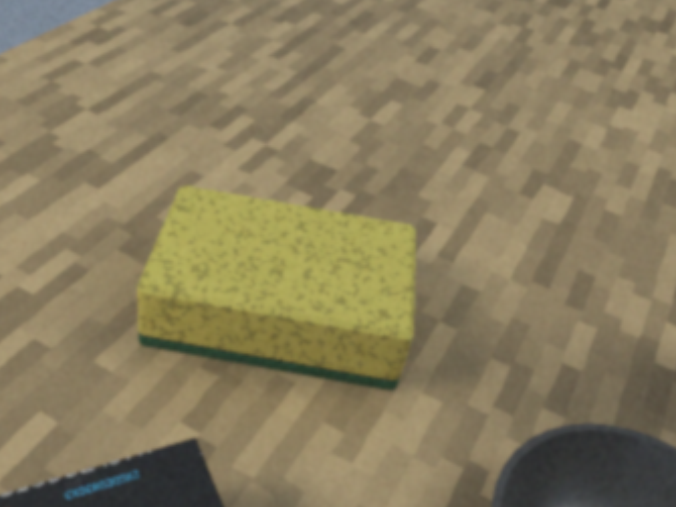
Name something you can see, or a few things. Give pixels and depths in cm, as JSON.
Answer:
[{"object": "sponge", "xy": [281, 287], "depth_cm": 31.5}, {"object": "bowl", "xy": [620, 491], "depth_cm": 30.0}]

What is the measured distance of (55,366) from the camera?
0.31 m

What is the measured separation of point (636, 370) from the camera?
14.17 inches

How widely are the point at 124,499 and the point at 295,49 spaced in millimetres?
381

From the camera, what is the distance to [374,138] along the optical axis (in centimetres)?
47.3

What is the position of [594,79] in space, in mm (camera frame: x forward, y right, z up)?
(575, 184, 125)

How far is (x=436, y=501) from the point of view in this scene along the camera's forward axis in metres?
0.29

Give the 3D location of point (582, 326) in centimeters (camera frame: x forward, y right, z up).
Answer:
(37.7, 11.4, -3.4)

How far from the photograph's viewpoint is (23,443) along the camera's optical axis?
28.3cm

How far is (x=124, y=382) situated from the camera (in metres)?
0.31

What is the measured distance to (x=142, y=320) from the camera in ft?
1.03

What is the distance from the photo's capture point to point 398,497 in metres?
0.29
